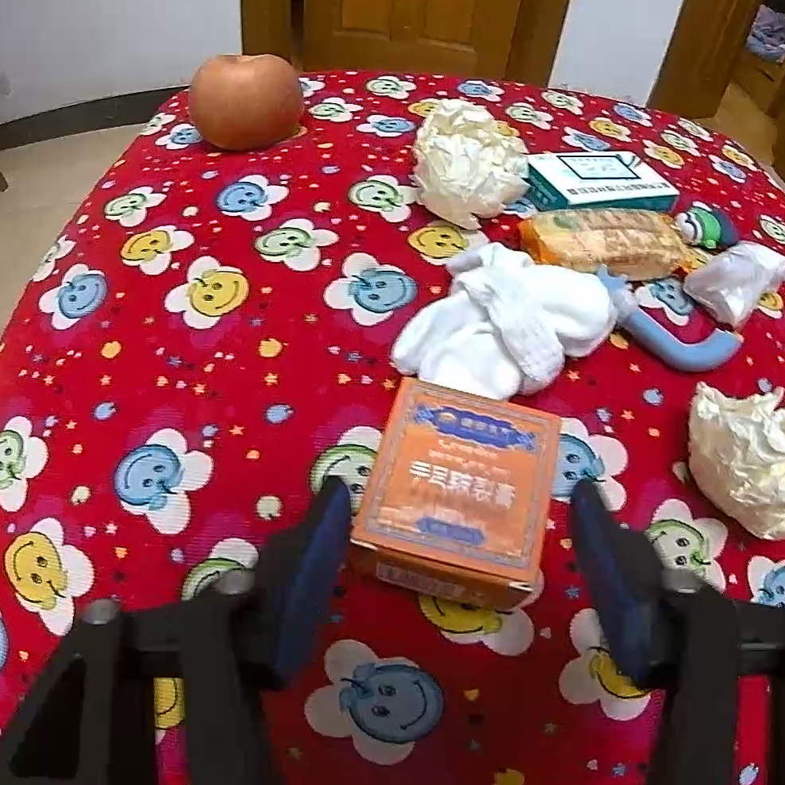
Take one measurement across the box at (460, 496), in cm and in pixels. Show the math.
Actual span ≈ 4.3 cm
Edges: (371, 474), (546, 518)
Span in the image = √((546 − 371)² + (518 − 474)²) = 180 px
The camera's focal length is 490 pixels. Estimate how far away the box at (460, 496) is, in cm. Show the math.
Depth = focal length × actual span / span in the image = 490 × 4.3 / 180 = 11.7 cm
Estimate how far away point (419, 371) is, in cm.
15.7
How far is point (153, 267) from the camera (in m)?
0.192
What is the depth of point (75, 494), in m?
0.126
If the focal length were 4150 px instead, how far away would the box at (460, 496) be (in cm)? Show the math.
Depth = focal length × actual span / span in the image = 4150 × 4.3 / 180 = 99.1 cm
